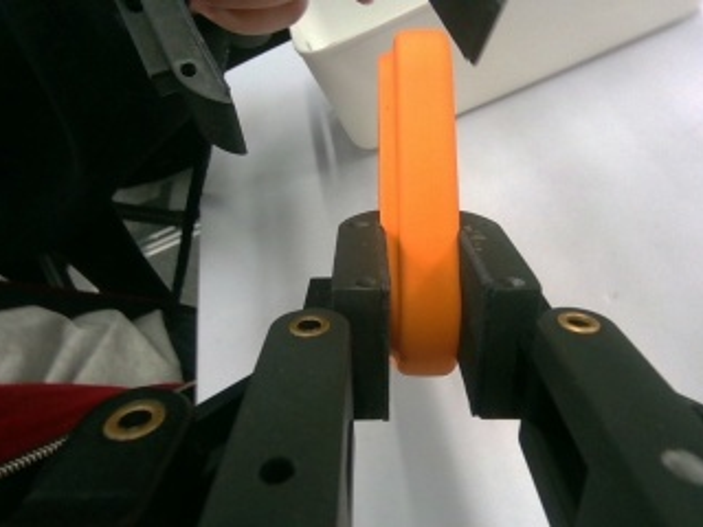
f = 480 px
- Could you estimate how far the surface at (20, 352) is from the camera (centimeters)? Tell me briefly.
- The distance from the camera to the surface at (20, 352) is 30.7 centimeters.
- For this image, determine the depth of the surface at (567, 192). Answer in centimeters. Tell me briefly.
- Along the camera's viewing axis, the surface at (567, 192) is 28.2 centimeters out.
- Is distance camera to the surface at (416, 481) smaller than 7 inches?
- no
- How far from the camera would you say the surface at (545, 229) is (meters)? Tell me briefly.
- The surface at (545, 229) is at a depth of 0.274 meters.
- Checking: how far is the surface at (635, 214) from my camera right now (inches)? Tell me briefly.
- From the viewpoint of this photo, the surface at (635, 214) is 10.1 inches away.
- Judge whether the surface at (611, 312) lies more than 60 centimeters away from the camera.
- no
